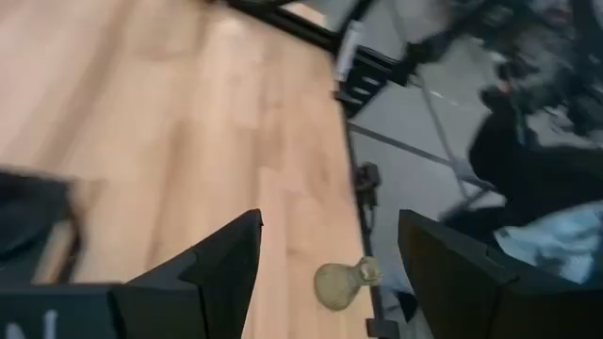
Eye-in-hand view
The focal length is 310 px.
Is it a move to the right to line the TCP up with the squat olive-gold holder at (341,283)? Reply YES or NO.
YES.

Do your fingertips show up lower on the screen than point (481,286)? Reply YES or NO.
NO.

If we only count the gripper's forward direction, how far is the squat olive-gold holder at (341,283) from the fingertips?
25.6 cm ahead.

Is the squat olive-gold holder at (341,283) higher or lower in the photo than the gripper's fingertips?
The squat olive-gold holder at (341,283) is lower in the photo.

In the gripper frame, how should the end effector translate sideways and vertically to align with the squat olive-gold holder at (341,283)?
It's 4.2 cm to the right and 24.1 cm down.

